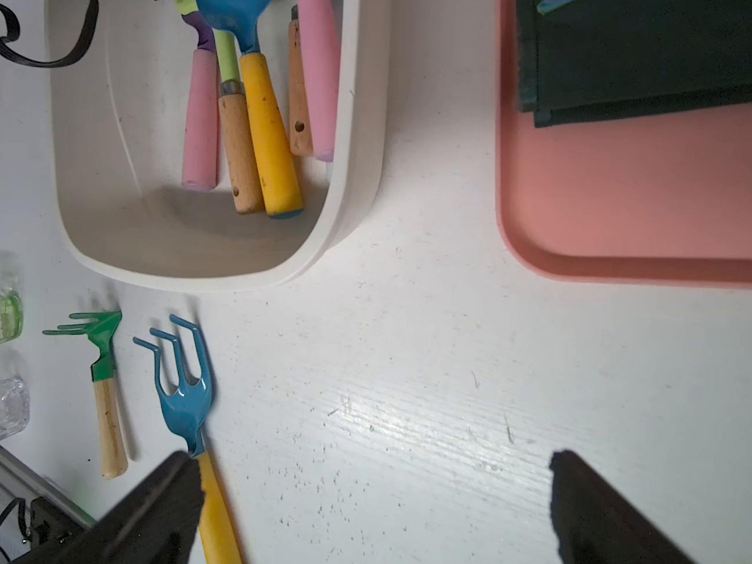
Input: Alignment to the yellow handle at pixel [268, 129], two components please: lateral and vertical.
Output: 0.069 metres to the left / 0.036 metres up
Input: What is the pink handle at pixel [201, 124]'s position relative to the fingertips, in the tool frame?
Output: 0.135 metres to the left / 0.029 metres up / 0.256 metres forward
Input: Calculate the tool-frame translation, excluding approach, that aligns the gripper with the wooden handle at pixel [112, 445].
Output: 0.254 metres to the left / 0.249 metres down
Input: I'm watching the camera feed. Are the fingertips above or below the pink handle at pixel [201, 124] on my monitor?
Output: below
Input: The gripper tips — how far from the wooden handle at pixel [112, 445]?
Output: 0.408 metres
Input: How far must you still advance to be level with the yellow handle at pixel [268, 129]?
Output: 0.205 metres
